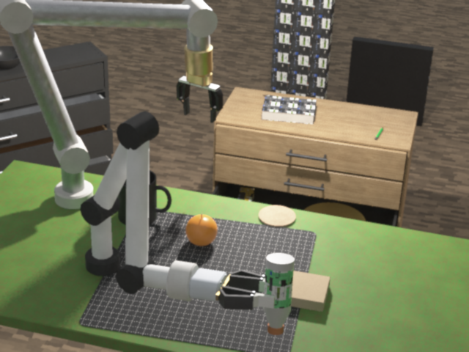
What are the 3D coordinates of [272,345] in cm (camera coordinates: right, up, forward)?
(7.3, -32.1, 179.3)

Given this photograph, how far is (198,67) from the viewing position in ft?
7.013

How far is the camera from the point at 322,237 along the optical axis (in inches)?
83.38

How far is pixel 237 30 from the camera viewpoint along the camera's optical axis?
529.4 cm

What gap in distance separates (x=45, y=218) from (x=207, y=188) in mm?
1697

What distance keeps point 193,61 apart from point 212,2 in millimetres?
3617

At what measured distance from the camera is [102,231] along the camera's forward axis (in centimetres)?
192.2

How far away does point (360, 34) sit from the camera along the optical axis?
530.4 centimetres

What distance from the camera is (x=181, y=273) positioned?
1.754 m

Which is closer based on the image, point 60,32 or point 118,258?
point 118,258

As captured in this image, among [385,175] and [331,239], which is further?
[385,175]

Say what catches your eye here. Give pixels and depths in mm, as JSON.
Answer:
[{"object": "bottle", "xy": [279, 289], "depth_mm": 1712}]

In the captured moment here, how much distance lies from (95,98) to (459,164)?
158.8cm

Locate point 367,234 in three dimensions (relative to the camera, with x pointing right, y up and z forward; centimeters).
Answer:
(30.0, -13.1, 213.4)

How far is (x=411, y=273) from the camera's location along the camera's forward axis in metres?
2.009

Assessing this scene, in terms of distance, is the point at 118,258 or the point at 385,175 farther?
the point at 385,175

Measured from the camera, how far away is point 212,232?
2.041 metres

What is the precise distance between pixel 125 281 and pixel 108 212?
17.5cm
